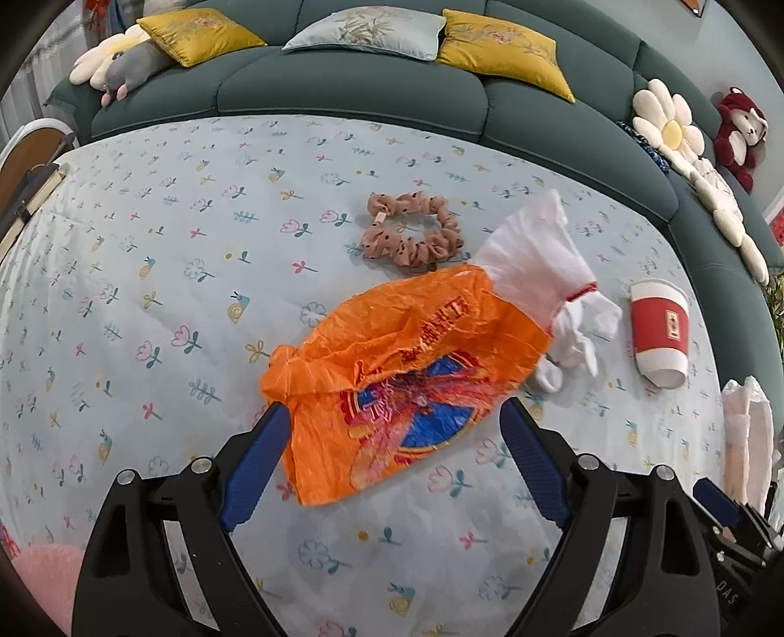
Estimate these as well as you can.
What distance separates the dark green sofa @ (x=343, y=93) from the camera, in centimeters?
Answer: 55.2 centimeters or so.
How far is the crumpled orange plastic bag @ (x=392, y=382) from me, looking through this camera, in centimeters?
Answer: 15.5 centimeters, roughly.
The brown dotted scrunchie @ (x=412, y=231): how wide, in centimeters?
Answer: About 6.7 centimeters.
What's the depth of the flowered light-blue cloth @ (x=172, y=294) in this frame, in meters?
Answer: Its depth is about 0.168 meters.
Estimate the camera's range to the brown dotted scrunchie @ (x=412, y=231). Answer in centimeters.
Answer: The camera is 22.1 centimeters from the brown dotted scrunchie @ (x=412, y=231).
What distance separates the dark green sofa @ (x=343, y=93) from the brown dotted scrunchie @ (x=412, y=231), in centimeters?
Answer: approx 57.6 centimeters
